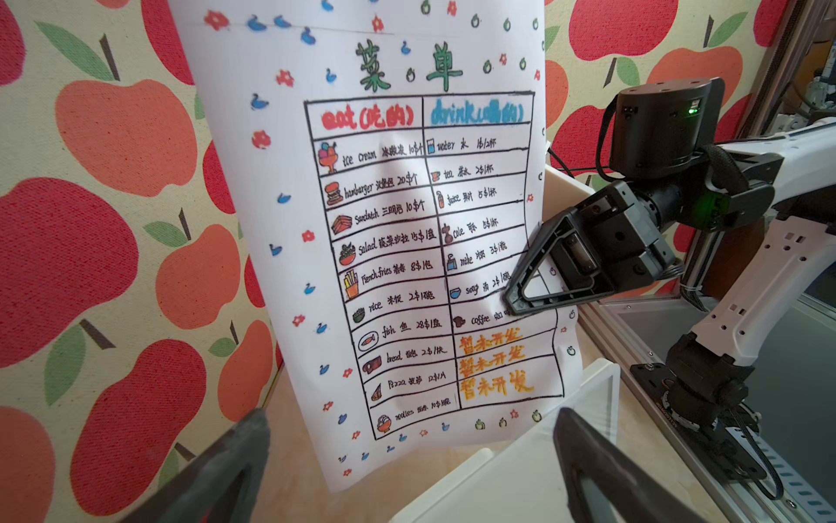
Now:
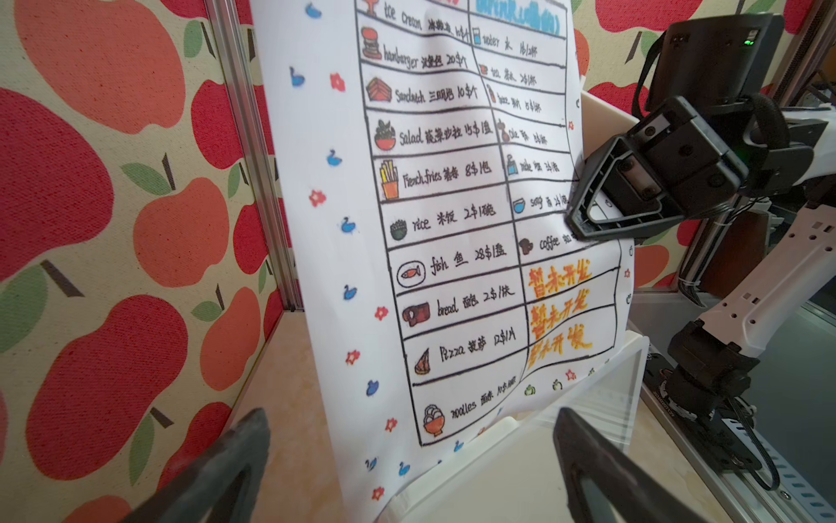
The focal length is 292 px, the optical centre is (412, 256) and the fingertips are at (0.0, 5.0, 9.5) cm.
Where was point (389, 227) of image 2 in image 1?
[352, 316]
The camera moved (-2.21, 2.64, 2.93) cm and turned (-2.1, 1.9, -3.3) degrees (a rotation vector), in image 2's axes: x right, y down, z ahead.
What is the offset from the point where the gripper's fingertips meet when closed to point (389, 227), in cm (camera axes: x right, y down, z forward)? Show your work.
In image 1: (352, 316)
Lens distortion: small, but non-square pixels can throw off triangulation
Depth: about 12.9 cm
Right of the camera = (x - centre x) * depth / focal length = (389 - 412) * 12.9 / 292 = -1.0 cm
Down from the camera = (y - centre y) * depth / focal length = (227 - 256) * 12.9 / 292 = -1.3 cm
Offset = (right, down, depth) - fingertips = (-1.0, -1.3, 12.9) - (0.0, 5.0, 9.5) = (-1.0, -6.3, 3.4) cm
Between the fingers? no
